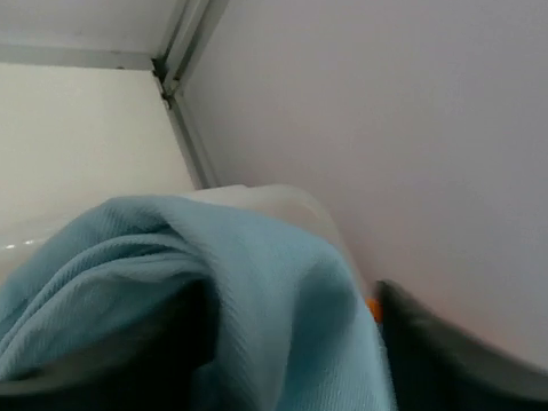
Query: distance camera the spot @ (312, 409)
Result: 0.138 metres
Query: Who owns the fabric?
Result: Can't tell from the photo.
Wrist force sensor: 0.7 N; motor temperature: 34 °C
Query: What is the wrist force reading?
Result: 0.7 N
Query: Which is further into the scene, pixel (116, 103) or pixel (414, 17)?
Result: Pixel (116, 103)
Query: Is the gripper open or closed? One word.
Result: Open
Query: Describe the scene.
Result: A bunched piece of light blue fabric fills the lower part of the view, between the blurry dark fingers of a gripper. Behind it are a smooth, rounded white object and plain pale panels. Grey metal-looking strips run along the edges where the panels meet.
